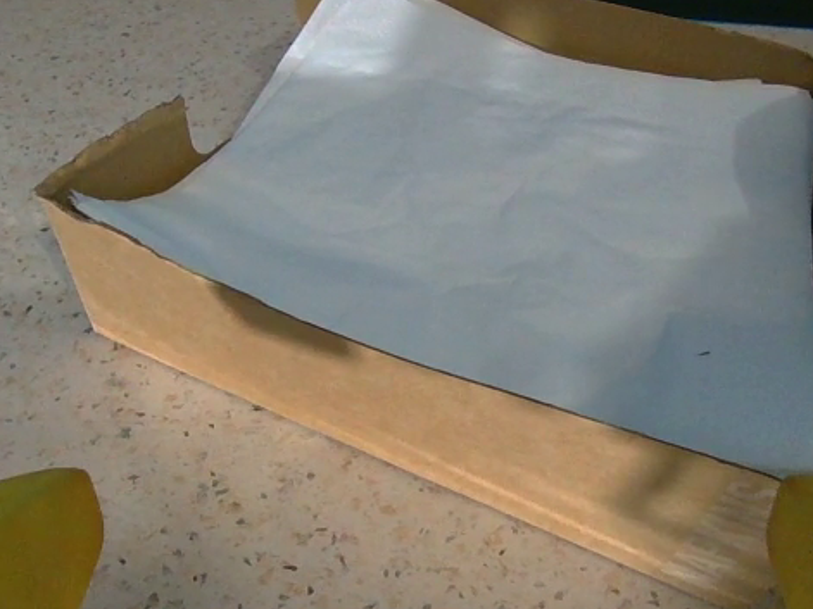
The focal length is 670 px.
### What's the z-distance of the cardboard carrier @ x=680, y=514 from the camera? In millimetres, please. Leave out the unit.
148

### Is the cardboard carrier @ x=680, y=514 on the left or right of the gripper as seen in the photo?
right

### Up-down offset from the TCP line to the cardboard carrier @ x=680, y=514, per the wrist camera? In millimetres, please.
down by 44

